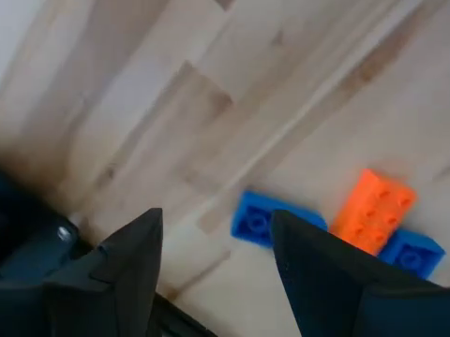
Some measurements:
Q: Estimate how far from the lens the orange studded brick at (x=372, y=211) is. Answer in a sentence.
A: The distance from the camera to the orange studded brick at (x=372, y=211) comes out to 8.3 inches.
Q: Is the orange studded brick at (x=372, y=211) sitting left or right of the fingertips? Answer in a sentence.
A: In this image, the orange studded brick at (x=372, y=211) sits on the gripper's right.
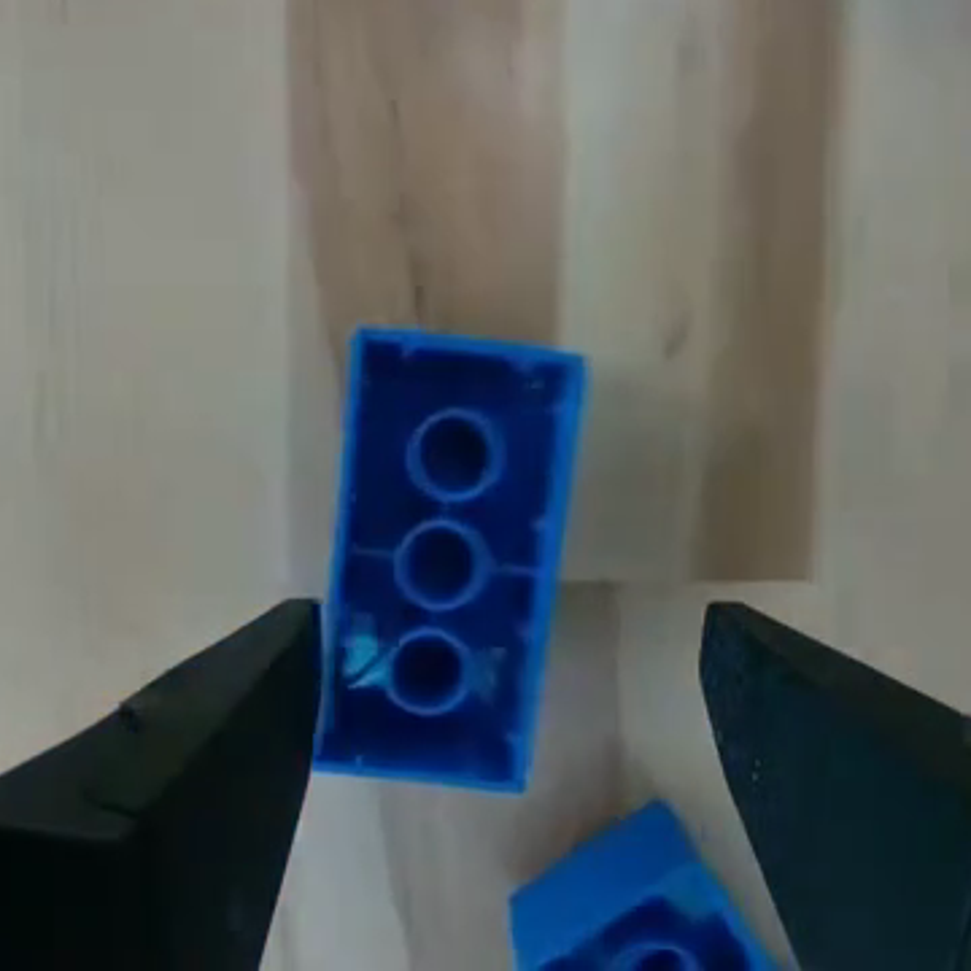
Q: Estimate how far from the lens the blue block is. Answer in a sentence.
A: The distance from the camera to the blue block comes out to 4.7 inches.
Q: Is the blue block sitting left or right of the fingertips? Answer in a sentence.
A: In this image, the blue block sits on the gripper's left.
